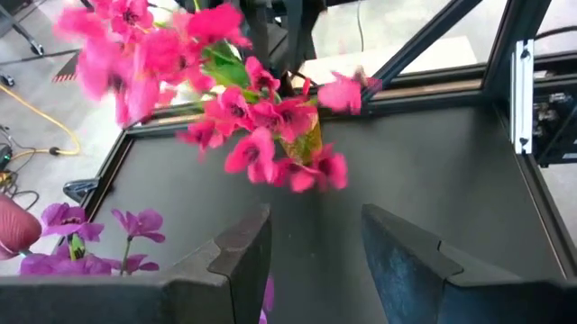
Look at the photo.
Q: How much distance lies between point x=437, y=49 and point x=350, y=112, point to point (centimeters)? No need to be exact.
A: about 22 centimeters
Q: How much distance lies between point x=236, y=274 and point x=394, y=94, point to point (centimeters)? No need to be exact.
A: about 52 centimeters
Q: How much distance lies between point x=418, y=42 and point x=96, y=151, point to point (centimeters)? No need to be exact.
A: about 246 centimeters
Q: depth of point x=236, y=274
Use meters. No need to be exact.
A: about 0.06 meters
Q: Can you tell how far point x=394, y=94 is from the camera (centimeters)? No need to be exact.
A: about 52 centimeters
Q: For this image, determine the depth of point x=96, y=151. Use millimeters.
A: about 2213 millimeters
